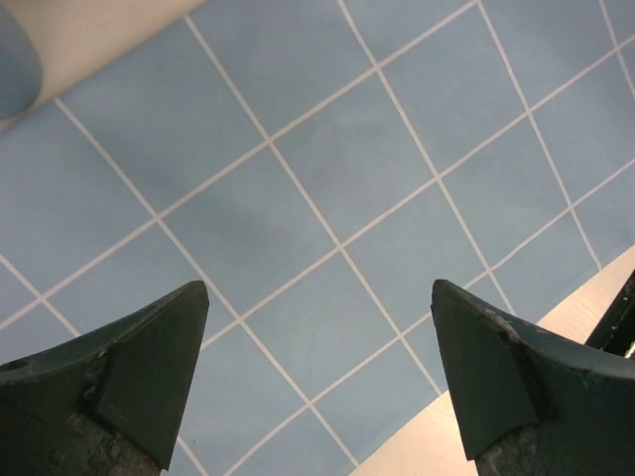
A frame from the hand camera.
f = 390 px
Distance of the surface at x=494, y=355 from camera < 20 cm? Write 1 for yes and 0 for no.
1
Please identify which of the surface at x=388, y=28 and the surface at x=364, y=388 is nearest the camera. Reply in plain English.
Of the surface at x=388, y=28 and the surface at x=364, y=388, the lower depth value goes to the surface at x=388, y=28.
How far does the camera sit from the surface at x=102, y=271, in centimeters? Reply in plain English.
The distance between the camera and the surface at x=102, y=271 comes out to 22.9 cm.
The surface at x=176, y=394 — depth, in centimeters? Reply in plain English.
The depth of the surface at x=176, y=394 is 11.6 cm.
